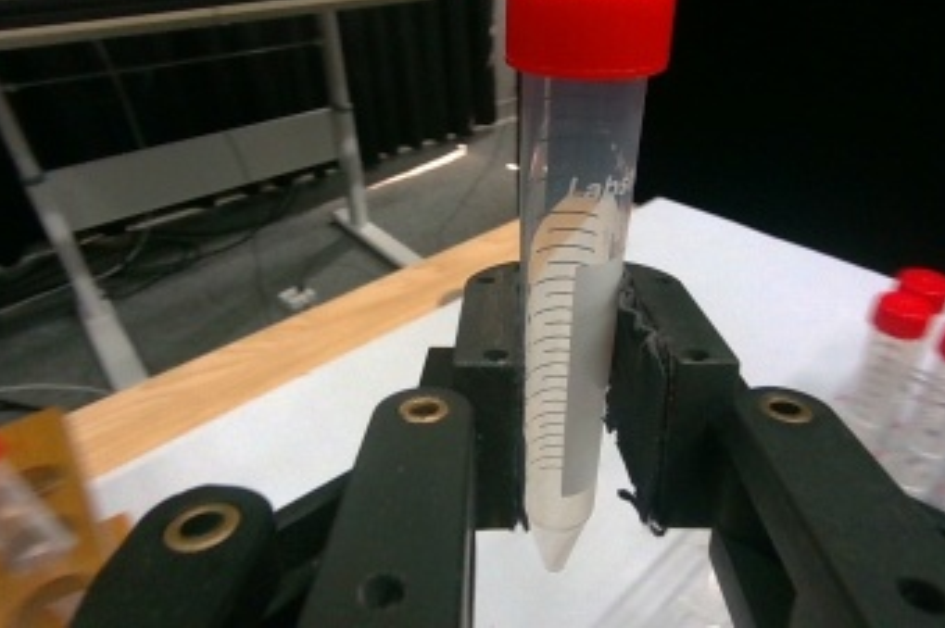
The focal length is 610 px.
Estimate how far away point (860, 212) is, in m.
0.831
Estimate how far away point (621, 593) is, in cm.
27.0
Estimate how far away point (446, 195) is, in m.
2.151
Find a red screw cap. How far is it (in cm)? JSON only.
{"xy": [590, 12], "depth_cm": 6.7}
